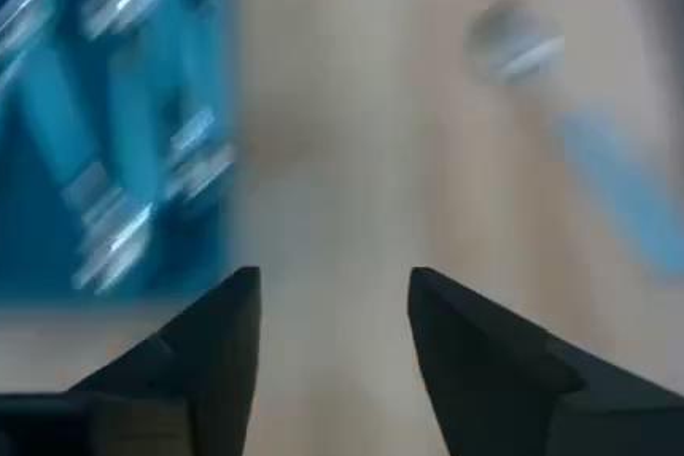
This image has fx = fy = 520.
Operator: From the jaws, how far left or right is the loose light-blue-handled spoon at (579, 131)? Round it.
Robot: 13 centimeters right
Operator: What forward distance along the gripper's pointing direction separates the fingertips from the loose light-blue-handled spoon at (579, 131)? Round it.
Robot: 14 centimeters
